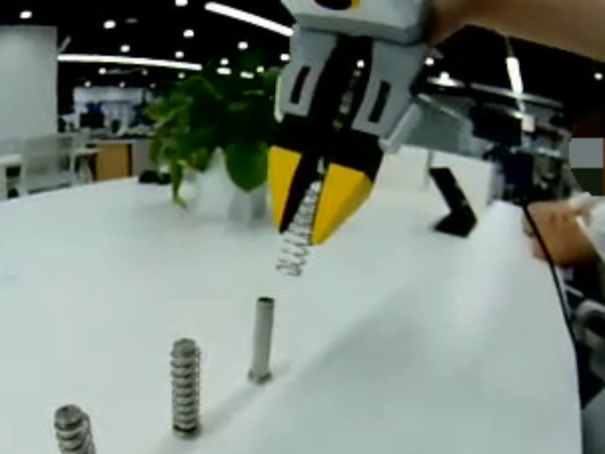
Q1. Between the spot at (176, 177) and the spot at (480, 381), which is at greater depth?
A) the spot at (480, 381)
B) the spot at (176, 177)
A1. B) the spot at (176, 177)

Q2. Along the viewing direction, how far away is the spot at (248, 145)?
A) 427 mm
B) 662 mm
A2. B) 662 mm

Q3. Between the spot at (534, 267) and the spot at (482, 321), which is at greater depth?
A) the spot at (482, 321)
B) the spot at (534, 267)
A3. B) the spot at (534, 267)

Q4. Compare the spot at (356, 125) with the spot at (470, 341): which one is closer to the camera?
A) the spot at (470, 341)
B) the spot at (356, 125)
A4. B) the spot at (356, 125)

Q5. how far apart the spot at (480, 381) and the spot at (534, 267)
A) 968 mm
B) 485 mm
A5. B) 485 mm

